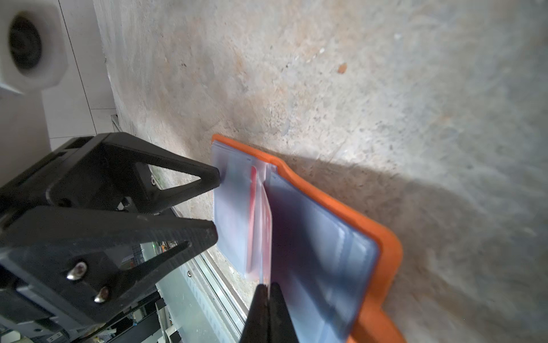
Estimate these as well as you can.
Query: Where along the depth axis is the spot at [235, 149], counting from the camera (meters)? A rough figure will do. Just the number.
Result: 0.14
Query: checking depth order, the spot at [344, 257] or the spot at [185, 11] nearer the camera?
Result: spot at [344, 257]
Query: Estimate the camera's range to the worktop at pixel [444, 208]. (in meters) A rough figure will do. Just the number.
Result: 0.07
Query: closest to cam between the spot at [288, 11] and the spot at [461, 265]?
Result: spot at [461, 265]
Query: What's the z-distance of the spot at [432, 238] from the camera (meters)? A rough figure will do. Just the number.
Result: 0.07
